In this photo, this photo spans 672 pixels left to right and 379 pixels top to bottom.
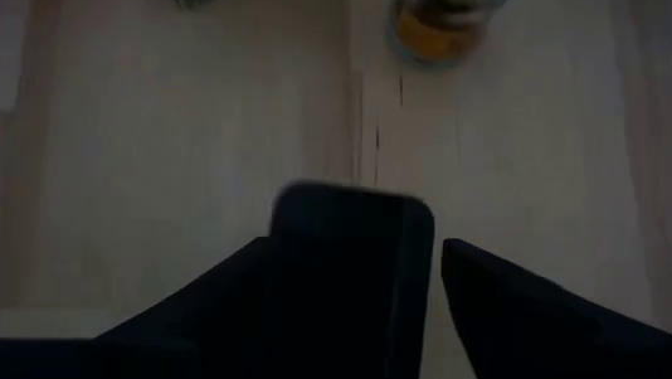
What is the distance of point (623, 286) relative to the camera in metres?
0.16

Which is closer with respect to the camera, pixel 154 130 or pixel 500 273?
pixel 500 273

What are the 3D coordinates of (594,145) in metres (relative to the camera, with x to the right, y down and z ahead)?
(0.105, -0.018, 0.167)

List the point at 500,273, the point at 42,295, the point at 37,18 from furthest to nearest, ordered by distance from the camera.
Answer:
the point at 37,18
the point at 42,295
the point at 500,273

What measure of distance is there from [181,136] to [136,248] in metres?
0.05

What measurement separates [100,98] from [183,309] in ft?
0.44

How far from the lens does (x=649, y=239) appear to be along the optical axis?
16.1 cm

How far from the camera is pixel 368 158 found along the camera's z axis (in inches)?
6.42

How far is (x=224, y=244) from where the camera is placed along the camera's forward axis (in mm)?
155

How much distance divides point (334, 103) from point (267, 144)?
0.105 feet

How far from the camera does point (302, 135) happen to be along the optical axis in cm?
16.4

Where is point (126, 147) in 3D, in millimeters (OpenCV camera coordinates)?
(-84, -17, 160)

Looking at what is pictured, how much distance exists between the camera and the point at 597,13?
0.18 meters

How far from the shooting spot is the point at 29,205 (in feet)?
0.51

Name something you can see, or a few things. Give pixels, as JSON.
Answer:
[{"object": "box", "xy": [352, 257]}]

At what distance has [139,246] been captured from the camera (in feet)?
0.50

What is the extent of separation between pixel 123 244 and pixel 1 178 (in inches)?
2.27

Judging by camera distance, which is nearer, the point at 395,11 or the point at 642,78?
the point at 395,11
